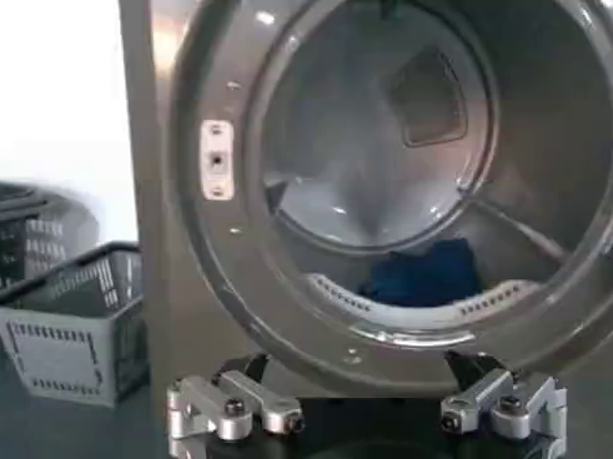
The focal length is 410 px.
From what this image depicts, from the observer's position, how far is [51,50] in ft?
0.42

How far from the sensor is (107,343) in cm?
10.1

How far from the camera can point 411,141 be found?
136 millimetres

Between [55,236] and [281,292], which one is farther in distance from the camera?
[55,236]

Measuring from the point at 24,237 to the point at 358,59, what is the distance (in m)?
0.12

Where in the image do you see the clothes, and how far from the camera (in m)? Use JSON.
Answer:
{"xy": [427, 275], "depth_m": 0.112}

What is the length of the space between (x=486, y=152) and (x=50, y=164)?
0.14 metres

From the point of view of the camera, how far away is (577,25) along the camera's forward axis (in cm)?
5.2

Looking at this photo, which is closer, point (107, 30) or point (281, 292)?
point (281, 292)

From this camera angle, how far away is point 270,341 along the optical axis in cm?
6.3

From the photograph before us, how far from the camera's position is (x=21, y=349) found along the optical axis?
10.8cm

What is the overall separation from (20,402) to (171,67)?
10.6 centimetres

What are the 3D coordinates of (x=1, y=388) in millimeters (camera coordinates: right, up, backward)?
(-83, -43, -116)

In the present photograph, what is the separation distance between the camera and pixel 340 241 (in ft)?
0.46

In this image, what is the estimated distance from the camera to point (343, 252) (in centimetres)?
14.0

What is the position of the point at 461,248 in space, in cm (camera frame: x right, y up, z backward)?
(4.5, -0.6, -11.8)

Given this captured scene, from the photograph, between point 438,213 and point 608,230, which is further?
point 438,213

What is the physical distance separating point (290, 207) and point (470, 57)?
0.247 ft
